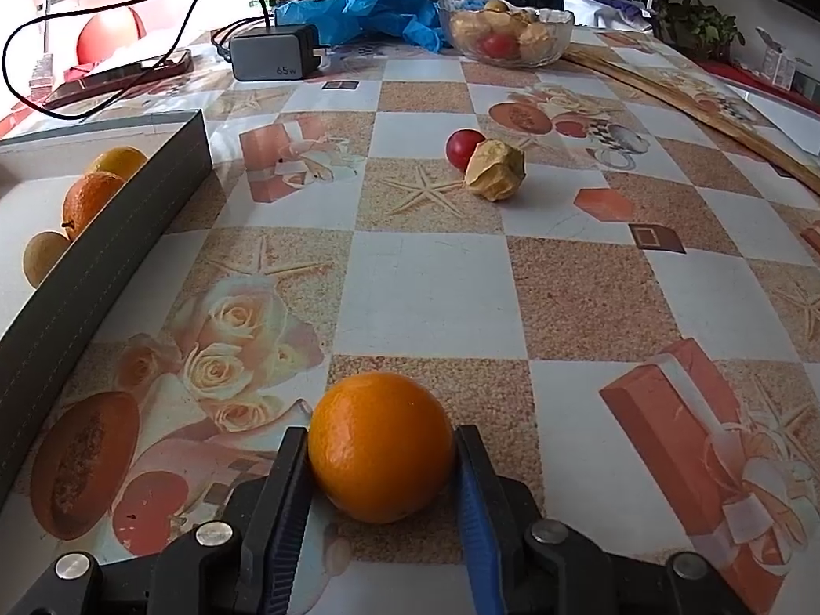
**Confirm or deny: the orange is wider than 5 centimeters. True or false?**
False

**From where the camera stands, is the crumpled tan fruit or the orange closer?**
The orange

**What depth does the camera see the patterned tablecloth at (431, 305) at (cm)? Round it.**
About 16 centimeters

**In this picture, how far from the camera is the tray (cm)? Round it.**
About 12 centimeters

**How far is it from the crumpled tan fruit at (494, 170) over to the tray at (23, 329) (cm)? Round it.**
About 19 centimeters

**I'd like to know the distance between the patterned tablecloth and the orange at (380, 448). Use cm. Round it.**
About 8 centimeters

